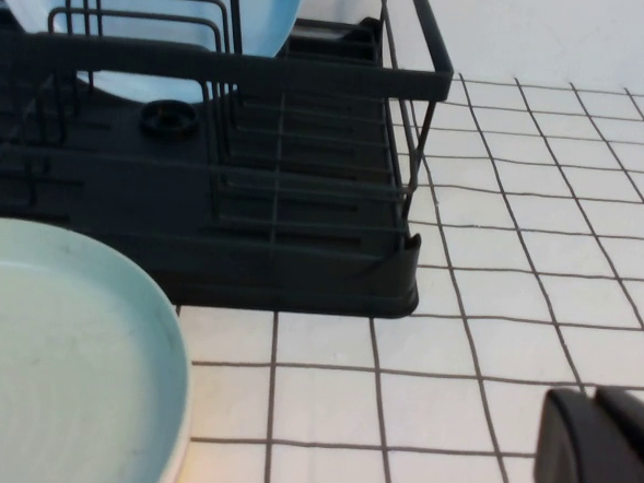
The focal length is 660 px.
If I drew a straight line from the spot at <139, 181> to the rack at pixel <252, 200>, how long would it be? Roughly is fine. 7 cm
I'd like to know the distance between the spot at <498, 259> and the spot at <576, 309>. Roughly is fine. 5 cm
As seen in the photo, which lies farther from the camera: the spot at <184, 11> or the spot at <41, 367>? the spot at <184, 11>
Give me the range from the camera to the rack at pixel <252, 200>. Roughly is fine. 40 cm
